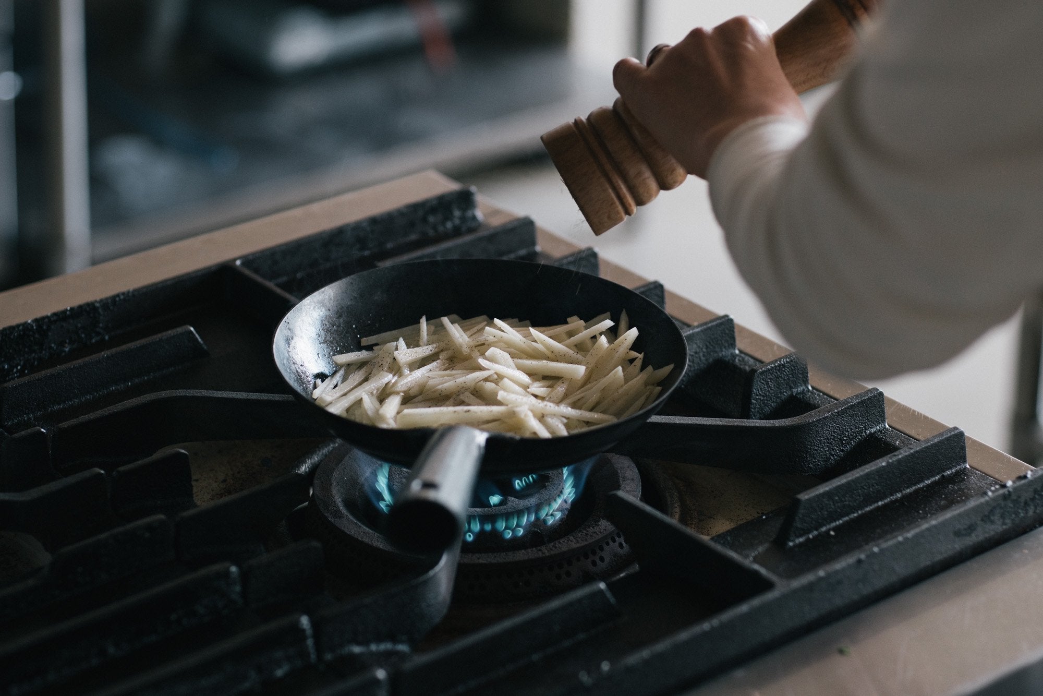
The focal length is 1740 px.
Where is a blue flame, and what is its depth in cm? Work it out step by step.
Location: (502, 520)
Opposite edges: (377, 504), (569, 504)
Size in the image = 569 - 377 = 192 px
True size ≈ 12.5 cm
Depth = focal length × true size / size in the image = 1740 × 12.5 / 192 = 113.3 cm
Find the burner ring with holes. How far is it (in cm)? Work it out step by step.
Location: (476, 562)
Opposite edges: (311, 528), (630, 550)
Size in the image = √((630 - 311)² + (550 - 528)²) = 320 px
True size ≈ 20.1 cm
Depth = focal length × true size / size in the image = 1740 × 20.1 / 320 = 109.3 cm
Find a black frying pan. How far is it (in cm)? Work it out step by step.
Location: (465, 299)
Opposite edges: (293, 387), (684, 346)
Size in the image = √((684 - 293)² + (387 - 346)²) = 393 px
True size ≈ 26.6 cm
Depth = focal length × true size / size in the image = 1740 × 26.6 / 393 = 117.8 cm
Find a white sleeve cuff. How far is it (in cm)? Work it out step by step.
Location: (750, 168)
Opposite edges: (719, 222), (781, 116)
Size in the image = √((781 - 719)² + (222 - 116)²) = 123 px
True size ≈ 6.8 cm
Depth = focal length × true size / size in the image = 1740 × 6.8 / 123 = 96.2 cm
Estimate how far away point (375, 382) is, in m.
1.14
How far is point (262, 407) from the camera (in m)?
1.16
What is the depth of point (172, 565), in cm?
104.6
